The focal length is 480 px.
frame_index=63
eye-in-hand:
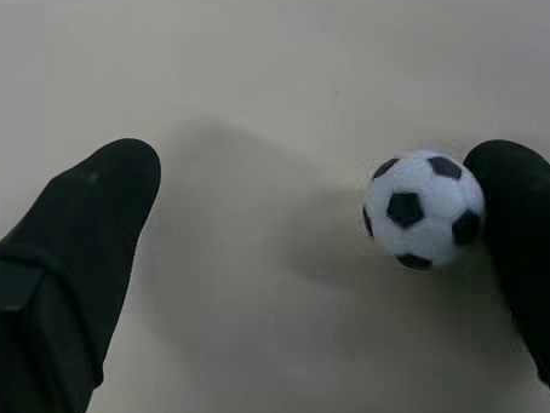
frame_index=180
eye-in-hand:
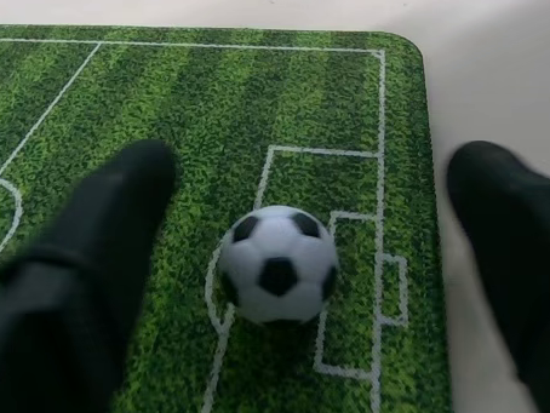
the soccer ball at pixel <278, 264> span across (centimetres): 2.5
